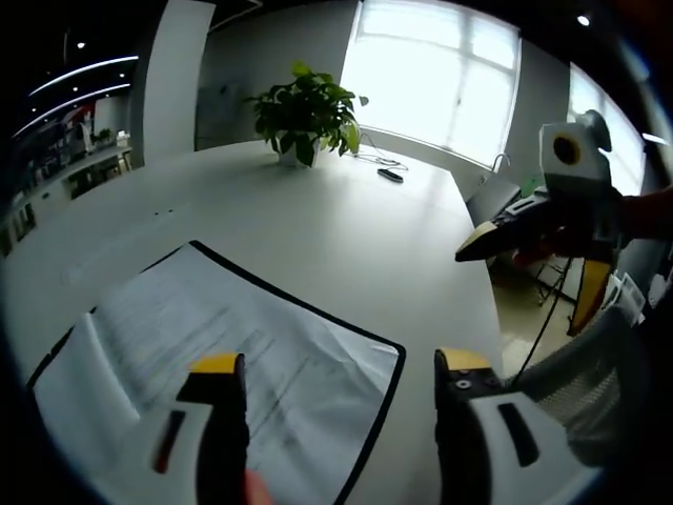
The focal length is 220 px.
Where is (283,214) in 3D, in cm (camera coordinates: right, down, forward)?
(-10.4, -7.2, 39.8)

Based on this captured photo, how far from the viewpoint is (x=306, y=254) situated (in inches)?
12.11

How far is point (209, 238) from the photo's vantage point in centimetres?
29.7

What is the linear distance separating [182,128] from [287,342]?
9.746 feet

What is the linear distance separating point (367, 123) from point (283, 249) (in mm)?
2221

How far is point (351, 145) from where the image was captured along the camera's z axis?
0.742 metres

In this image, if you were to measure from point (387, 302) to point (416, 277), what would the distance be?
8.0 centimetres

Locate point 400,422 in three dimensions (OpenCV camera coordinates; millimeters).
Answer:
(50, 139, 138)

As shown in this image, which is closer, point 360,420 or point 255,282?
point 360,420

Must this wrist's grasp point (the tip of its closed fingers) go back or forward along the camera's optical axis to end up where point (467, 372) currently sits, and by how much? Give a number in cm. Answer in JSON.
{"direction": "back", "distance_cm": 4.4}

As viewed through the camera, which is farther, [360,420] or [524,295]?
[524,295]

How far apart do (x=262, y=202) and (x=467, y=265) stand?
0.418 meters

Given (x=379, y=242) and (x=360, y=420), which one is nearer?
(x=360, y=420)

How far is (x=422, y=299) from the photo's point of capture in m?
0.269

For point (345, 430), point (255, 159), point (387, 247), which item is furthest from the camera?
point (255, 159)

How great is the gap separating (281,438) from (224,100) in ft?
11.112

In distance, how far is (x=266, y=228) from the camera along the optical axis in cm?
34.6

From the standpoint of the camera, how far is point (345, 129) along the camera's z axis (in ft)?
2.237

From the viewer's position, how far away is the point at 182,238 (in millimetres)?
283

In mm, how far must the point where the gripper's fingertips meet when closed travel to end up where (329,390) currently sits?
57

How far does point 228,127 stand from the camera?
2.415 meters

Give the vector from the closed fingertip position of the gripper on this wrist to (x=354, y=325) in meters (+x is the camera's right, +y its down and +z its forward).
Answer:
(0.012, 0.016, 0.104)

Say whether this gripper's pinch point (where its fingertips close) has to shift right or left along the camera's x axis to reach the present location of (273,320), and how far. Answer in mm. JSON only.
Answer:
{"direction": "left", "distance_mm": 65}

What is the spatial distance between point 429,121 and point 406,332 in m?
2.260

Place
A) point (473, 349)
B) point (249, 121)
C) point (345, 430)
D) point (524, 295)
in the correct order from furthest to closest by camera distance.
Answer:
1. point (249, 121)
2. point (524, 295)
3. point (473, 349)
4. point (345, 430)

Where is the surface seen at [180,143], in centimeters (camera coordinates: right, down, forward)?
(-195.5, -134.2, 195.6)

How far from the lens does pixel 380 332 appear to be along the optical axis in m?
0.217
